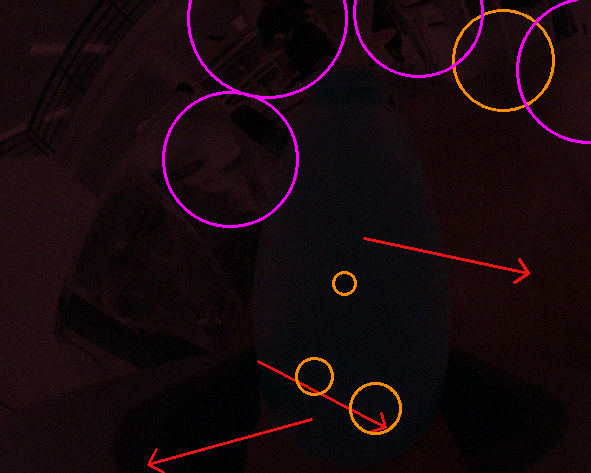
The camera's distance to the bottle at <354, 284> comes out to 5.6 cm.
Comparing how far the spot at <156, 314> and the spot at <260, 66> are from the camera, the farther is the spot at <260, 66>.
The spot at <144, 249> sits 43.8 cm from the camera.
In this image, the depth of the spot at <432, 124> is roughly 31.1 cm.
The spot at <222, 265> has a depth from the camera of 55.3 cm.
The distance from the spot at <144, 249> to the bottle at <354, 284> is 48.9 cm.
